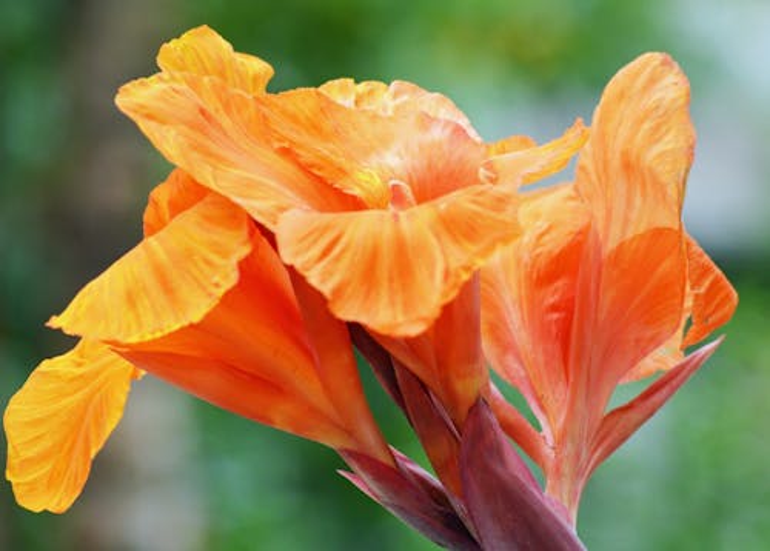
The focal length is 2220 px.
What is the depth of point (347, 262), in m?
0.423
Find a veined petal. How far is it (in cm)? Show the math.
Location: (264, 359)
Opposite edges: (196, 322), (384, 454)
Apparent size = sqrt((384 - 196)^2 + (454 - 322)^2) = 230 px
True size: about 4.9 cm
Distance = focal length * true size / apparent size = 2220 * 4.9 / 230 = 47.3 cm
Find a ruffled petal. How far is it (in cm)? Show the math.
Location: (399, 254)
Opposite edges: (301, 273), (516, 230)
Apparent size = sqrt((516 - 301)^2 + (273 - 230)^2) = 219 px
True size: about 4.2 cm
Distance = focal length * true size / apparent size = 2220 * 4.2 / 219 = 42.6 cm
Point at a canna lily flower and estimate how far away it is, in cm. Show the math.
Location: (353, 193)
Opposite edges: (159, 59), (478, 285)
Apparent size = sqrt((478 - 159)^2 + (285 - 59)^2) = 391 px
True size: about 8.1 cm
Distance = focal length * true size / apparent size = 2220 * 8.1 / 391 = 46.0 cm
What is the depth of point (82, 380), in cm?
49.9
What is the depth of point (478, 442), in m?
0.467
